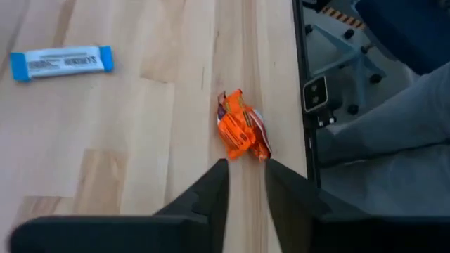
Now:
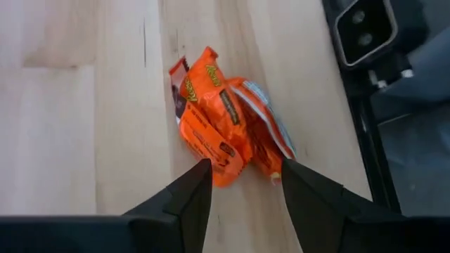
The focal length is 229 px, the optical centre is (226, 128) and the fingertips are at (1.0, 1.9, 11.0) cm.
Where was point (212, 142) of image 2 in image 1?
[236, 133]
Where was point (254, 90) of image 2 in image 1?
[257, 114]
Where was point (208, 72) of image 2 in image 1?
[238, 100]
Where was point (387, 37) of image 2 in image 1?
[324, 100]
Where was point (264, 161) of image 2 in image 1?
[256, 148]
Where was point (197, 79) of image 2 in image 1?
[232, 102]
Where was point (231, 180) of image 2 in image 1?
[239, 155]
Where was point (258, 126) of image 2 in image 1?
[257, 131]
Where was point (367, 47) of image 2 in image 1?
[315, 103]
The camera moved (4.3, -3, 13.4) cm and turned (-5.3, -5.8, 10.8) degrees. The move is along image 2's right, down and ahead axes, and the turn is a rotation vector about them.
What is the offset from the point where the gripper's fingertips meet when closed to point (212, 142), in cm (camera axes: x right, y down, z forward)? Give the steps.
Match in image 1: (236, 133)
Lens distortion: small
With the camera's turn undone = (236, 133) rotated by (5.3, 5.8, -10.8) degrees = (258, 108)
Disparity in x = 258 - 212 = 46 px
Pixels from centre = 258 - 226 = 32 px
Depth = (focal length * move right - pixels from centre * move ahead) / disparity = (229 * 4.3 - 32 * 13.4) / 46 = (984.7 - 428.8) / 46 = 555.9 / 46 = 12.1 cm
Right of the camera = (x - centre x) * depth / focal length = (212 - 226) * 12.1 / 229 = -0.7 cm
Down from the camera = (y - centre y) * depth / focal length = (142 - 128) * 12.1 / 229 = 0.7 cm
Offset = (right, down, depth) - fingertips = (-0.7, 0.7, 12.1) - (1.0, 1.9, 11.0) = (-1.7, -1.2, 1.1) cm
Would closing now pinch that exact spot? maybe
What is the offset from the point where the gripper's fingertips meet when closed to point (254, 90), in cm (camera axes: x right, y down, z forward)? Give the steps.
Match in image 1: (257, 114)
Lens distortion: small
With the camera's turn undone = (257, 114) rotated by (5.3, 5.8, -10.8) degrees = (276, 84)
Disparity in x = 276 - 254 = 22 px
Pixels from centre = 276 - 226 = 50 px
Depth = (focal length * move right - pixels from centre * move ahead) / disparity = (229 * 4.3 - 50 * 13.4) / 22 = (984.7 - 670) / 22 = 314.7 / 22 = 14.3 cm
Right of the camera = (x - centre x) * depth / focal length = (254 - 226) * 14.3 / 229 = 1.7 cm
Down from the camera = (y - centre y) * depth / focal length = (90 - 128) * 14.3 / 229 = -2.4 cm
Offset = (right, down, depth) - fingertips = (1.7, -2.4, 14.3) - (1.0, 1.9, 11.0) = (0.7, -4.3, 3.3) cm
Would closing now pinch that exact spot? no
